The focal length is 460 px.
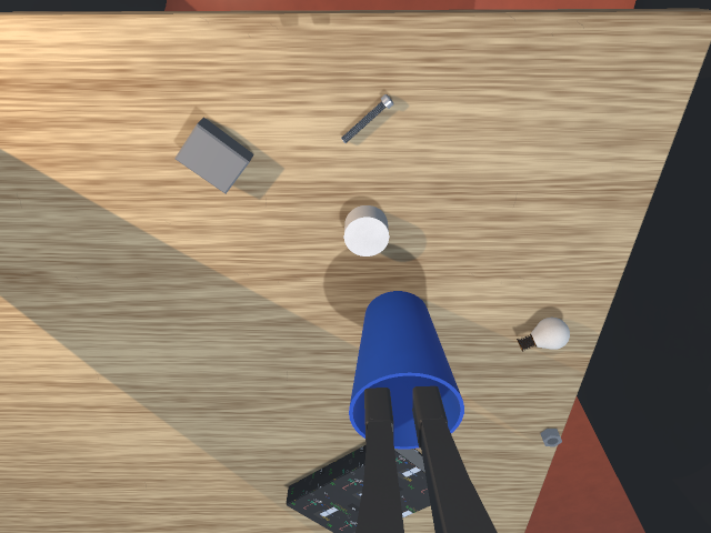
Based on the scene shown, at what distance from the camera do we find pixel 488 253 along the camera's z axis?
39.6 cm

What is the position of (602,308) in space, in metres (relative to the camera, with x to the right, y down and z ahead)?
(0.231, 0.039, 0.427)

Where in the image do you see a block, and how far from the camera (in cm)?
(213,156), 33.0 cm

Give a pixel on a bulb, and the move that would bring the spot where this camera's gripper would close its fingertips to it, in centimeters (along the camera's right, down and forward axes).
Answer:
[547, 334], offset (15.7, 1.3, 24.8)

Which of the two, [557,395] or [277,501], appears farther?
[277,501]

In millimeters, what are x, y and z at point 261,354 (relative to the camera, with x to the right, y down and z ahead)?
(-95, 90, 464)

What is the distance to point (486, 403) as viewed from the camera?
50.0 cm

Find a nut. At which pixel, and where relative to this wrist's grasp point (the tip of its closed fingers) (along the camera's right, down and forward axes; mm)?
[551, 438], offset (205, 145, 350)

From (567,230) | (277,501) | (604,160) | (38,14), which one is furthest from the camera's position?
(277,501)

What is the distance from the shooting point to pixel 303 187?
36.3 centimetres

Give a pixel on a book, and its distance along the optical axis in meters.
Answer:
(342, 490), 0.551 meters

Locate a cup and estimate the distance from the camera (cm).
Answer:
(402,352), 33.7 cm

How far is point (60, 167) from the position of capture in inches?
14.04

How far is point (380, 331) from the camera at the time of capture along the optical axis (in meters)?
0.37

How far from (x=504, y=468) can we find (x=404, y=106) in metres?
0.46

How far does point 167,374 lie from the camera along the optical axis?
481 millimetres

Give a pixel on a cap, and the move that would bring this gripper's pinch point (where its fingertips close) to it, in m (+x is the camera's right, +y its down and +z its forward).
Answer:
(366,231), offset (-0.008, -0.076, 0.195)

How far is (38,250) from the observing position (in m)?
0.40

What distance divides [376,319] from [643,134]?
247mm

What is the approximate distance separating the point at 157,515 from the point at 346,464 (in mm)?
300

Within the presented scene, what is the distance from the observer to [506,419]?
1.687 feet

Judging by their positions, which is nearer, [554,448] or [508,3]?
[554,448]

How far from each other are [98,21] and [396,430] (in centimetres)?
36.5
